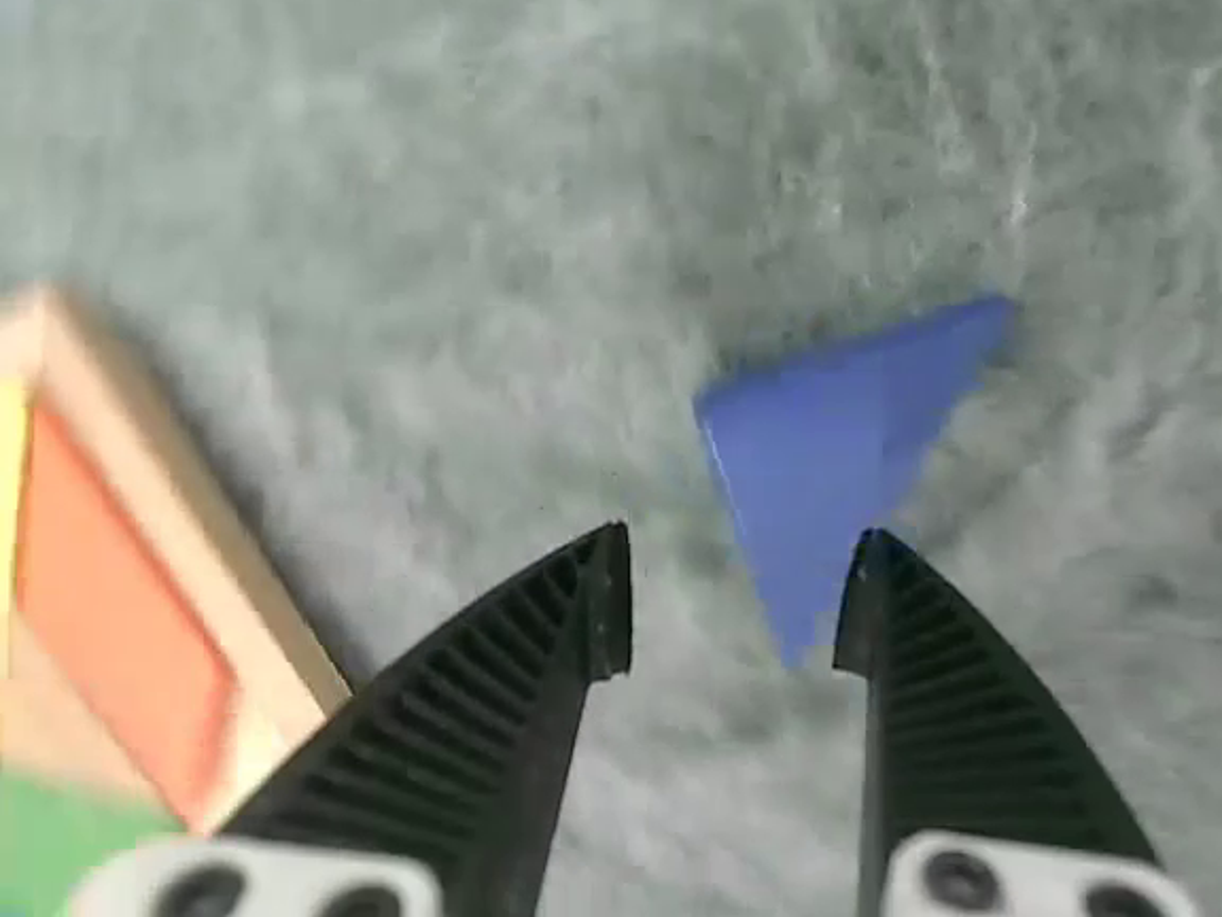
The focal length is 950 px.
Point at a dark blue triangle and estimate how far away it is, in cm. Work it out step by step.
Position in the image: (845, 429)
Edges: (729, 380), (907, 487)
Size in pixels = √((907 − 729)² + (487 − 380)²) = 208 px
Actual size ≈ 3.3 cm
Depth = focal length × actual size / size in pixels = 950 × 3.3 / 208 = 15.1 cm
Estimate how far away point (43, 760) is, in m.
0.170
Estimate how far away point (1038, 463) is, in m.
0.148
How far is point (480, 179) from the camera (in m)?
0.144
